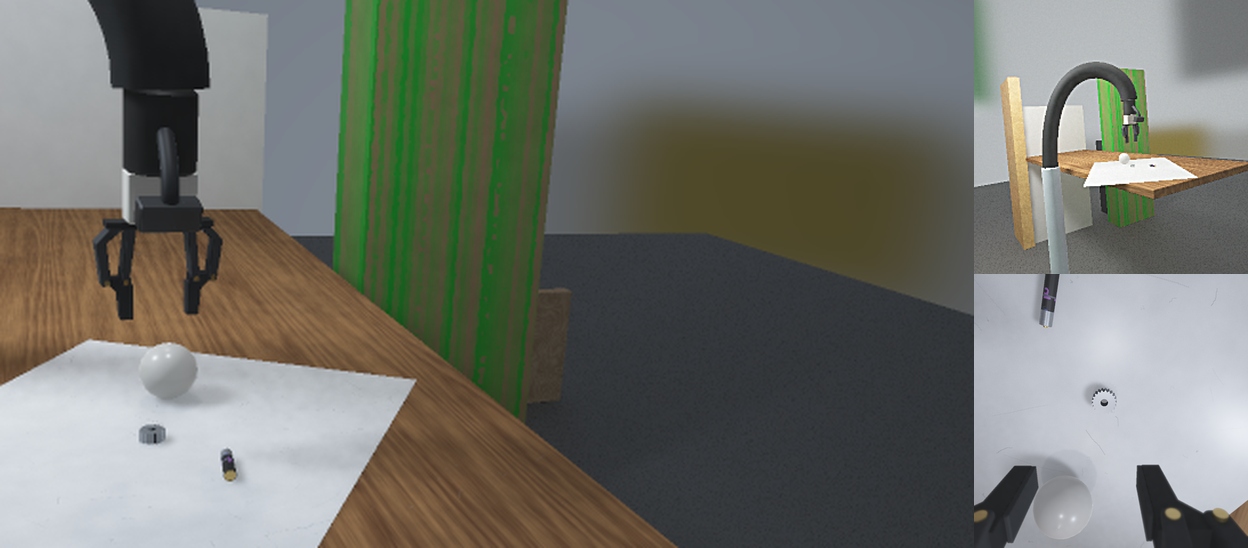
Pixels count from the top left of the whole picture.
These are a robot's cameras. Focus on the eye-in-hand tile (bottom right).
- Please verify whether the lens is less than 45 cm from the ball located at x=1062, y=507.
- yes
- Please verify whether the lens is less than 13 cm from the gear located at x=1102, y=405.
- no
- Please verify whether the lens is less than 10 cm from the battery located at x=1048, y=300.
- no
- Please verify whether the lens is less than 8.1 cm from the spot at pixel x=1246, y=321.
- no
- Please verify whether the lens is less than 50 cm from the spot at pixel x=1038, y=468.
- yes
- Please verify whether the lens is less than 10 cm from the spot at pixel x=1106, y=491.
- no
